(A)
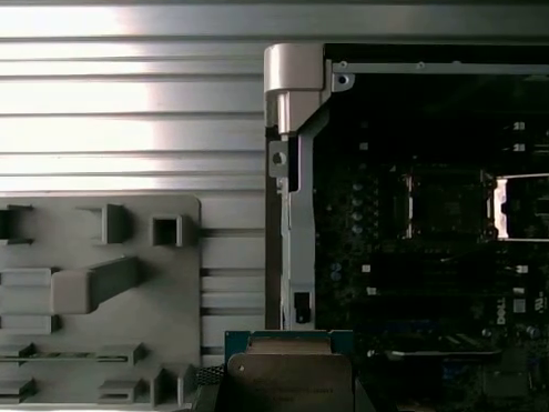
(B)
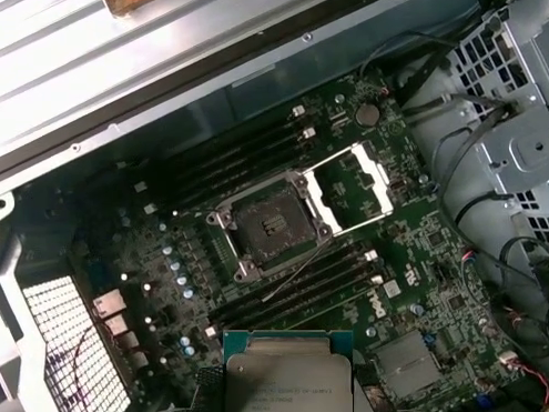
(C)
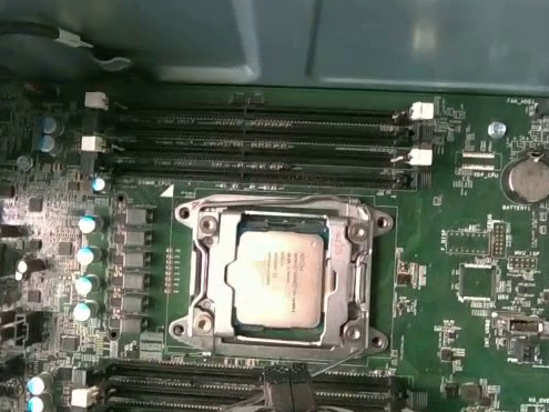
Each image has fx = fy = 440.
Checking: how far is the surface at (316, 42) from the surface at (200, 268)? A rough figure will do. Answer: 11 centimetres
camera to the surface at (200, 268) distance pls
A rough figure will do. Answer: 21 centimetres
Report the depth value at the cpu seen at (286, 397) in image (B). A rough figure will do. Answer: 15 centimetres
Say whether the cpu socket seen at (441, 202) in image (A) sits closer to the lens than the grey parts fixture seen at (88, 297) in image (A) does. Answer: No
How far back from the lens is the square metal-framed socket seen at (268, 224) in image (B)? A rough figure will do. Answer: 38 centimetres
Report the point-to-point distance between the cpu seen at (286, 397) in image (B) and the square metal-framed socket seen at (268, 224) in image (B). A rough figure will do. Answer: 24 centimetres
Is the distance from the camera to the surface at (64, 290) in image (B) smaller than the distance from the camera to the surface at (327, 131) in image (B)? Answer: Yes
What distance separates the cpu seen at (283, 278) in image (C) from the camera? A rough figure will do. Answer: 20 centimetres
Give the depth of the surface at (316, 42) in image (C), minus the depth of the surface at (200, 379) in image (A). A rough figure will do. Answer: -27 centimetres
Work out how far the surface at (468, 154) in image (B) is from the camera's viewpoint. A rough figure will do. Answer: 40 centimetres
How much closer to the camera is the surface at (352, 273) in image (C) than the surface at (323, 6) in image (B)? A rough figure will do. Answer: 4 centimetres
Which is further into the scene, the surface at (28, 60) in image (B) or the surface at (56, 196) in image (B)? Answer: The surface at (28, 60) in image (B)
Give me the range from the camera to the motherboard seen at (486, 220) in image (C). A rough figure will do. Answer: 21 centimetres
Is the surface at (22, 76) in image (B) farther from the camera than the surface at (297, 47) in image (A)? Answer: Yes
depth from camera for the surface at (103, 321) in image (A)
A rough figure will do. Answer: 43 centimetres
